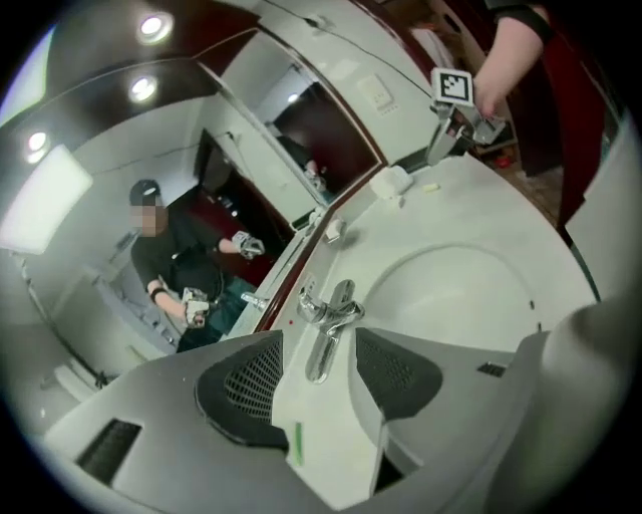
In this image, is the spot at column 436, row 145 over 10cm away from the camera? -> Yes.
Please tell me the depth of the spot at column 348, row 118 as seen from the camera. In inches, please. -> 22.3in.
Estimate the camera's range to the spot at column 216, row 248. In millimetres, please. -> 876mm.
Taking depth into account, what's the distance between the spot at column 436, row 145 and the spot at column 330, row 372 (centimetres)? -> 48.3cm.
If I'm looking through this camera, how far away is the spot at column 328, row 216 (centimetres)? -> 59.1cm.
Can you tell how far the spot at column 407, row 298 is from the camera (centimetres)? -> 36.3cm.
